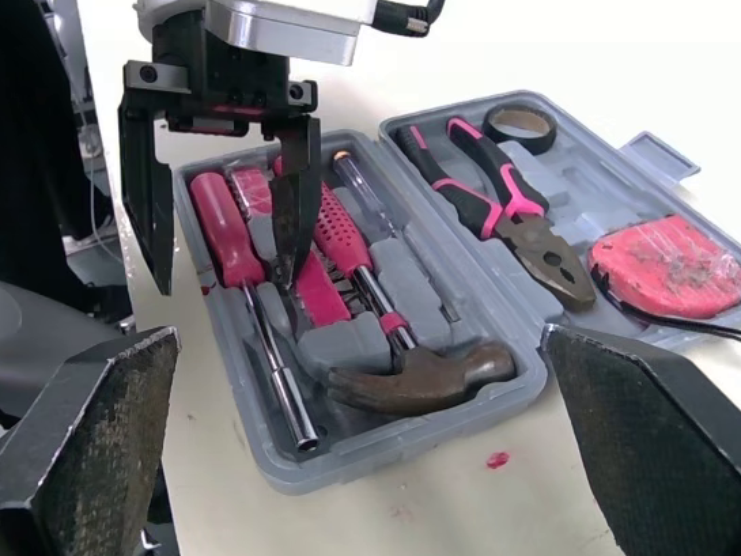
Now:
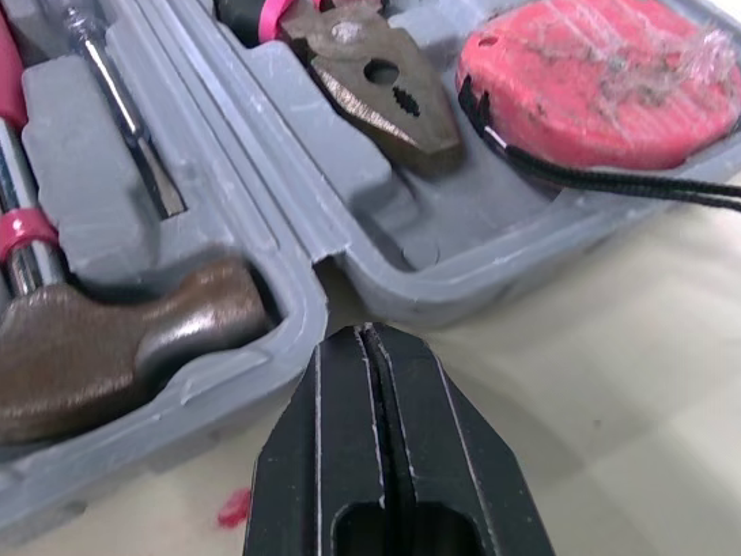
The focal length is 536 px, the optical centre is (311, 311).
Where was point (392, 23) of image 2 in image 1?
[553, 232]
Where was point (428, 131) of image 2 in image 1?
[580, 291]
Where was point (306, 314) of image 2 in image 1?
[537, 369]
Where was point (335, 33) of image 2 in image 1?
[525, 236]
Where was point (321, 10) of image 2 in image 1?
[515, 222]
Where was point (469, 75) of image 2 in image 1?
[597, 263]
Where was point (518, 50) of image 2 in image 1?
[624, 254]
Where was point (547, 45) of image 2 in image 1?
[639, 252]
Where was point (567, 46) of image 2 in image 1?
[650, 253]
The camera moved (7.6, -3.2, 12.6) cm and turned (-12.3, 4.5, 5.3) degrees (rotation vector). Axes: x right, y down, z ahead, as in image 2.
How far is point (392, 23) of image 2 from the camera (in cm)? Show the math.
Match in image 1: (553, 232)
Lens distortion: small
Corrected for the turn = (553, 232) rotated by (12.3, -4.5, -5.3) degrees = (503, 92)
Shift in x = 503 - 392 = 111 px
Pixels from centre = 503 - 311 = 192 px
Depth = (focal length * move right - pixels from centre * move ahead) / shift = (536 * 7.6 - 192 * 12.6) / 111 = (4073.6 - 2419.2) / 111 = 1654.4 / 111 = 14.9 cm
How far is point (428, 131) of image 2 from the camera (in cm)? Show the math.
Match in image 1: (580, 291)
Lens distortion: small
Corrected for the turn = (580, 291) rotated by (12.3, -4.5, -5.3) degrees = (529, 153)
Shift in x = 529 - 428 = 101 px
Pixels from centre = 529 - 311 = 218 px
Depth = (focal length * move right - pixels from centre * move ahead) / shift = (536 * 7.6 - 218 * 12.6) / 101 = (4073.6 - 2746.8) / 101 = 1326.8 / 101 = 13.1 cm
